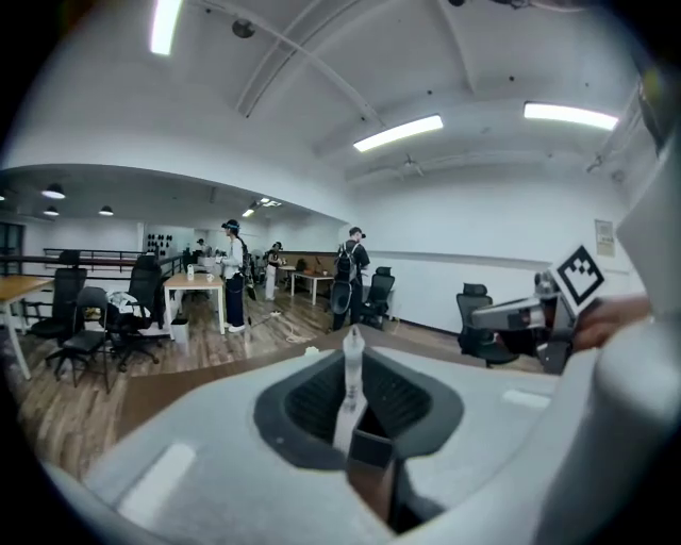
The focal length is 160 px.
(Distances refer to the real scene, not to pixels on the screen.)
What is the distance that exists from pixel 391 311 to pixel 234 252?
324.6 centimetres

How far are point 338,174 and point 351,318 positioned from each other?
10.577 feet

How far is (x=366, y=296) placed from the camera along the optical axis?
326.3cm

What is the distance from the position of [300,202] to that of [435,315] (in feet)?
11.194

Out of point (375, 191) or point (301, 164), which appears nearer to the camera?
point (301, 164)

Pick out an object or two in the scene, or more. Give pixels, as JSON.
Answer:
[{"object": "thin white pen", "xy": [348, 382]}]

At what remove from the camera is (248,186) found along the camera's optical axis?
2104 millimetres

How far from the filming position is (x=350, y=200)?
3.853 m

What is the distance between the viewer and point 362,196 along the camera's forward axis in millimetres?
3824

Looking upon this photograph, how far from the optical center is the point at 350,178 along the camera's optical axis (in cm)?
355.2

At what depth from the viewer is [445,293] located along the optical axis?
2.774m

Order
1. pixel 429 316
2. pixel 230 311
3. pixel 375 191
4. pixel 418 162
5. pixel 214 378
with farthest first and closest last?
pixel 375 191 > pixel 429 316 > pixel 418 162 > pixel 230 311 > pixel 214 378

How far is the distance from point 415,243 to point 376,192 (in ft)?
5.137

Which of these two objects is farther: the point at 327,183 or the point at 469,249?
the point at 327,183

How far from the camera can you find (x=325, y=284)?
15.930ft

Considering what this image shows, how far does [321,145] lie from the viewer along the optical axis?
2.784 meters

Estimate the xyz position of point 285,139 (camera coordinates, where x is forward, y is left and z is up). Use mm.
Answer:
(2387, 1113, 2411)

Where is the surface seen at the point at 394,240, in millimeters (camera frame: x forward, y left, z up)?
(3343, -1031, 656)
